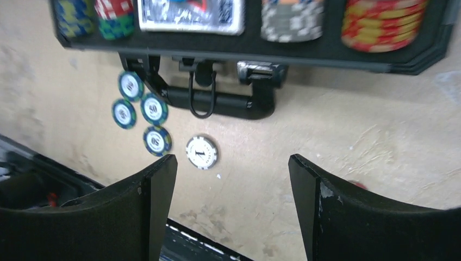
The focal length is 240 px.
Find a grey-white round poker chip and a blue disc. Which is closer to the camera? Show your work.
Grey-white round poker chip: at (200, 147), depth: about 26.7 cm
Blue disc: at (124, 112), depth: about 30.4 cm
Depths: 26.7 < 30.4
Closer to the camera: grey-white round poker chip
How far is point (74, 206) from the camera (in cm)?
6.8
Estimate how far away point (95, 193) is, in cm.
8.7
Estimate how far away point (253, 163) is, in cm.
25.4
